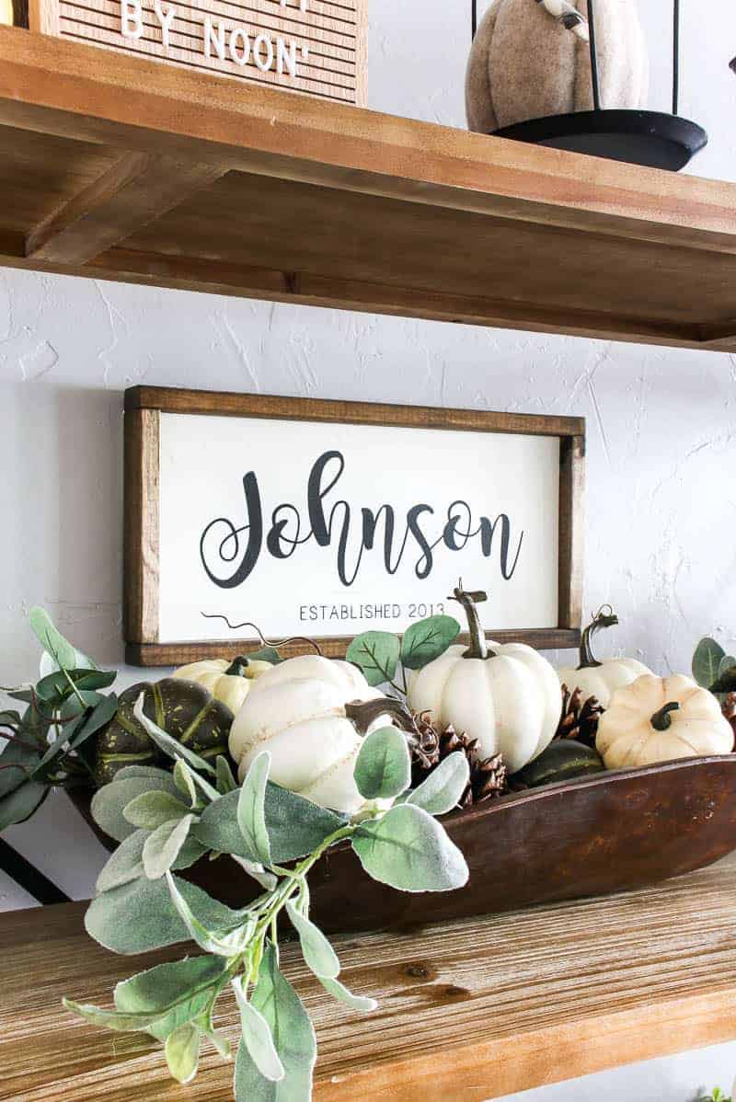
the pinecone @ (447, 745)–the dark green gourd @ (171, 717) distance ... 0.7ft
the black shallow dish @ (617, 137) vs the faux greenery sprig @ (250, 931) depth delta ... 1.0ft
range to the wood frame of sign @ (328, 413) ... 5.4ft
